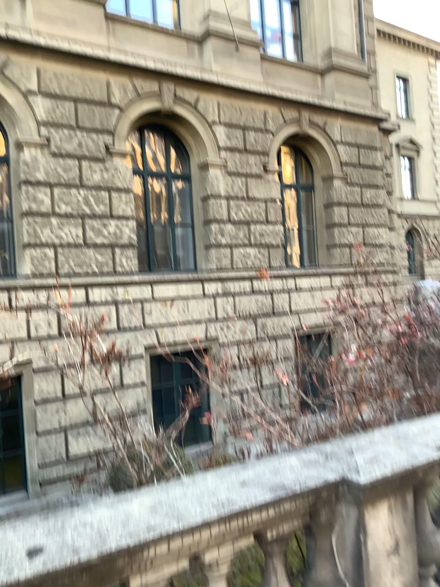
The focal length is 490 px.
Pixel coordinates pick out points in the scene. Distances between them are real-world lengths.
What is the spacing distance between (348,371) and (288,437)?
81 cm

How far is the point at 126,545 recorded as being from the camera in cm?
131

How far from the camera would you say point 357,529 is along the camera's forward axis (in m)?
1.87

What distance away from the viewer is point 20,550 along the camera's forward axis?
1.22 m

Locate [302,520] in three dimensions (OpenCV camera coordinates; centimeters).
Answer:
(30, 83, 173)

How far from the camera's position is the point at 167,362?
2.21 meters

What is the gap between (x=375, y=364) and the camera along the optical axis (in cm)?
291

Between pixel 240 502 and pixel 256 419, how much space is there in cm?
74

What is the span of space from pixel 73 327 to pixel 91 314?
0.65 meters

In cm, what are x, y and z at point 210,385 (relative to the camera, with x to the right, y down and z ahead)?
(-4, 44, 218)

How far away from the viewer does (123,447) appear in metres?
2.28

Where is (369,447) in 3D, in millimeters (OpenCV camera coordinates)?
(619, 660, 2004)

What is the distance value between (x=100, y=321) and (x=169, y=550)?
2.88ft

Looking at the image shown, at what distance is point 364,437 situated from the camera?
83.7 inches

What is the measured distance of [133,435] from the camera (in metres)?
2.29

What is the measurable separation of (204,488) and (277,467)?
30 cm

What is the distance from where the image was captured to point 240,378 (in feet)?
7.71

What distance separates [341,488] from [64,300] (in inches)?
58.5
